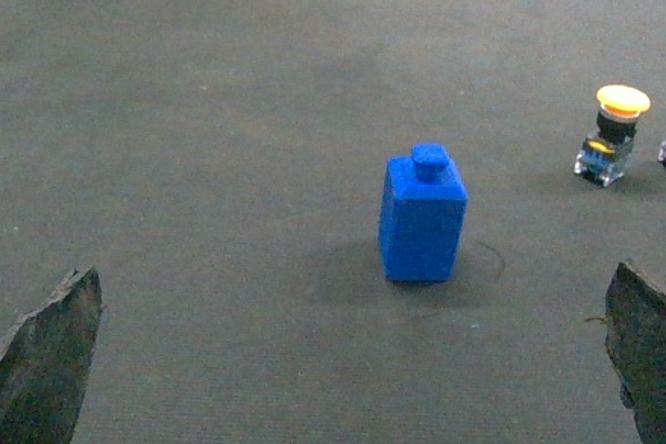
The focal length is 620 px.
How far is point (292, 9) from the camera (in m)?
0.923
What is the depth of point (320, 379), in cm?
35.1
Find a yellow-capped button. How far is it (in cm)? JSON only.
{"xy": [621, 100], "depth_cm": 49.1}
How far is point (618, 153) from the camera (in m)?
0.507
